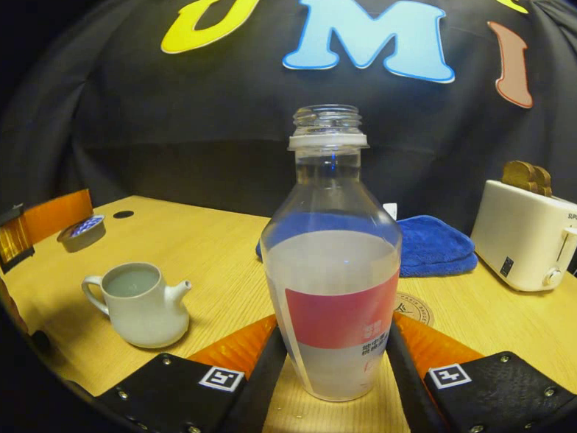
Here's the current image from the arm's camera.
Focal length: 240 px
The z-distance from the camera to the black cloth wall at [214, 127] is 45.4 centimeters.
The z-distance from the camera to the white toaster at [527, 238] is 18.5 centimeters.
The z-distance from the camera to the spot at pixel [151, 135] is 50.0 centimeters.
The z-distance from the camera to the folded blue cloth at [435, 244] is 30.9 centimeters.
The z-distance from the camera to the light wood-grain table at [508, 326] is 14.4 centimeters.
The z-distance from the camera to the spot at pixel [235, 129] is 44.6 centimeters.
